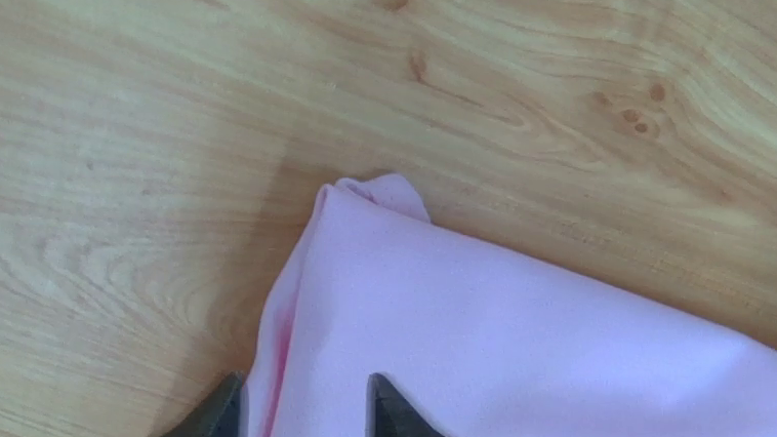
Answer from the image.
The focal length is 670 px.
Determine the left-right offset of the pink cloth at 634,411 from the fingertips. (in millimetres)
101 mm to the right
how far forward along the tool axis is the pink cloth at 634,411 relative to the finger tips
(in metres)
0.026 m
